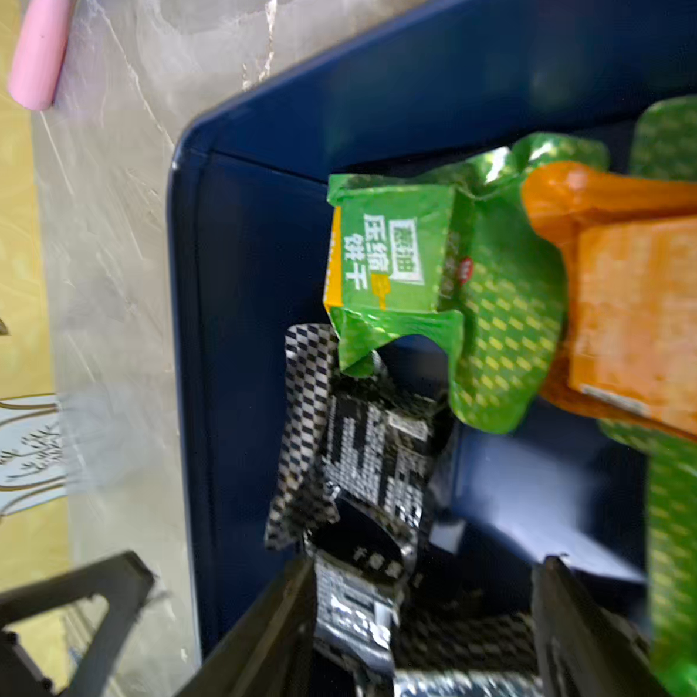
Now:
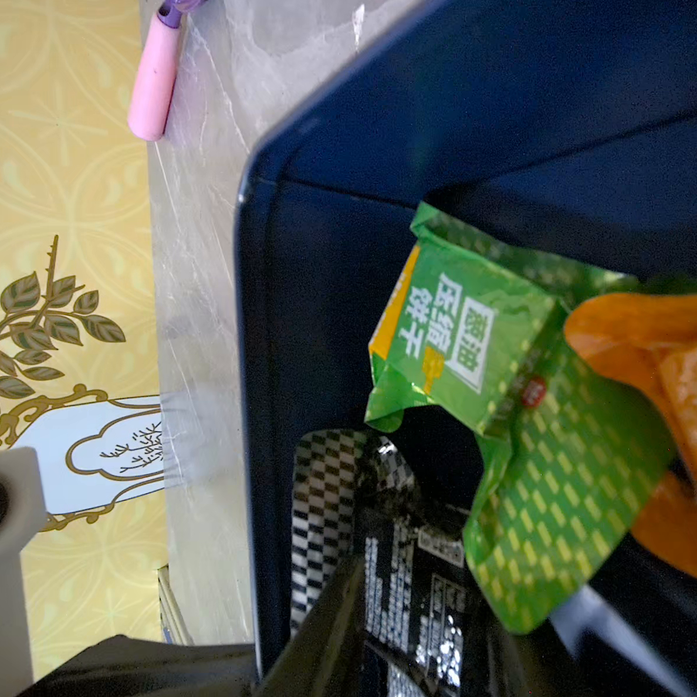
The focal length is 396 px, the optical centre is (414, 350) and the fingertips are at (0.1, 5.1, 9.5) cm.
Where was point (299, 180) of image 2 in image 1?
[226, 152]
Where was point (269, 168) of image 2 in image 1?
[201, 139]
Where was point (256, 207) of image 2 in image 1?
[187, 175]
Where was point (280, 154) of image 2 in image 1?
[213, 127]
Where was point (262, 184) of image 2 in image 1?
[193, 154]
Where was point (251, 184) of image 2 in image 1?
[184, 153]
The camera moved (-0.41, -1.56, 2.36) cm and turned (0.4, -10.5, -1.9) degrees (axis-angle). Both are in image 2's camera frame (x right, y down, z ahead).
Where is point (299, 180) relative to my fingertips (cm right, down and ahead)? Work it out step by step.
Match in image 1: (226, 152)
Lens distortion: small, but non-square pixels can throw off triangulation
Depth ≈ 9.8 cm
Right of the camera ≈ -2.9 cm
Down from the camera ≈ -4.0 cm
From the fingertips = (right, down, depth) − fingertips = (-2.9, -4.0, 9.8) − (0.1, 5.1, 9.5) = (-3.0, -9.1, 0.3) cm
If I closed now, would that point be between the fingertips? no
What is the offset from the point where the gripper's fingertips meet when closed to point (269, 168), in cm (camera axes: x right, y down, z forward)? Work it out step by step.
Match in image 1: (201, 139)
Lens distortion: small, but non-square pixels can throw off triangulation
Depth ≈ 9.2 cm
Right of the camera ≈ -3.4 cm
Down from the camera ≈ -3.9 cm
From the fingertips = (right, down, depth) − fingertips = (-3.4, -3.9, 9.2) − (0.1, 5.1, 9.5) = (-3.5, -9.0, -0.3) cm
If I closed now, would that point be between the fingertips? no
